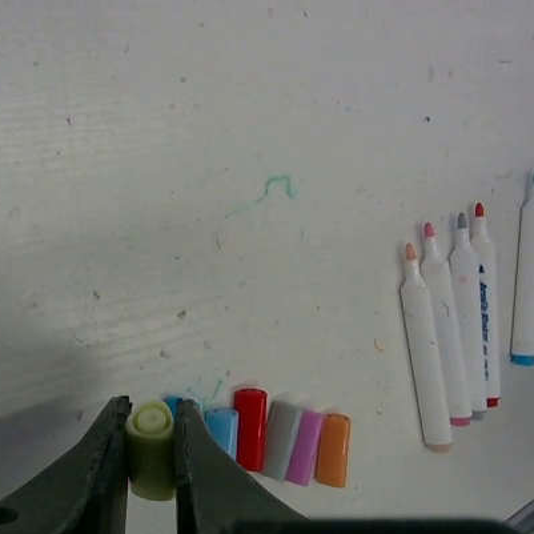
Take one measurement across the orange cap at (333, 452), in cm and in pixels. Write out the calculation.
Actual span ~ 3.1 cm
Edges: (330, 484), (337, 414)
Span in pixels = sqrt((337 - 330)**2 + (484 - 414)**2) = 70 px
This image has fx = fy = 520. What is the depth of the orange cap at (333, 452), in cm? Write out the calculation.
Distance = focal length * actual span / span in pixels = 520 * 3.1 / 70 = 23.0 cm
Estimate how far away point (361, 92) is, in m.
0.22
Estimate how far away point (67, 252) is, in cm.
16.3
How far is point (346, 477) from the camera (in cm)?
24.4
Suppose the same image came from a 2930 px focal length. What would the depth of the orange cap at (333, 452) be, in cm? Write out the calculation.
Distance = focal length * actual span / span in pixels = 2930 * 3.1 / 70 = 129.8 cm
